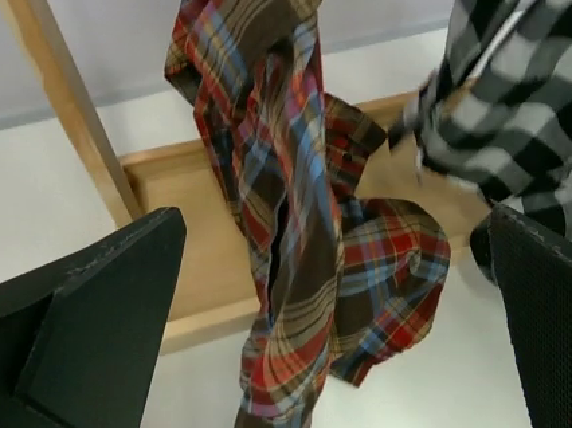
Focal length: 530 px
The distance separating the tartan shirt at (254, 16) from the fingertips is 129 mm.
